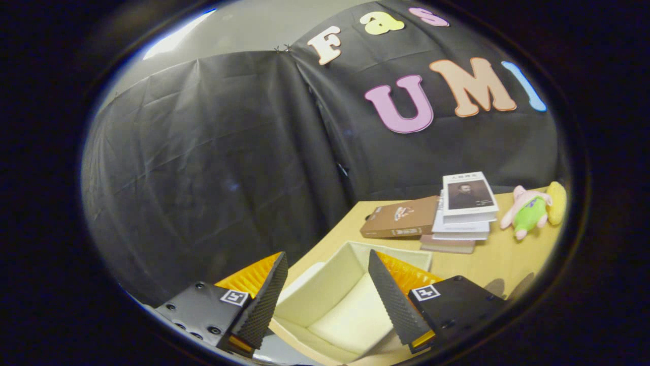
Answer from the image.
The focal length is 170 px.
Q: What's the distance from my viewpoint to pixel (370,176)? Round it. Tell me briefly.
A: Somewhere near 95 cm.
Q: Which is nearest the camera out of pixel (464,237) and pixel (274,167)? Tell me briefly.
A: pixel (464,237)
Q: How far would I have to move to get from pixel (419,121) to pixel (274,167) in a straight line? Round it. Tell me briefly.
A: That's roughly 71 cm.
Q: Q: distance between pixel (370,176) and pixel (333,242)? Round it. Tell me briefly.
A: I'd say 51 cm.
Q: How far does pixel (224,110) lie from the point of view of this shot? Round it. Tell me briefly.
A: Its depth is about 57 cm.
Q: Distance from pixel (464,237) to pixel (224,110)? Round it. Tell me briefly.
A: I get 103 cm.
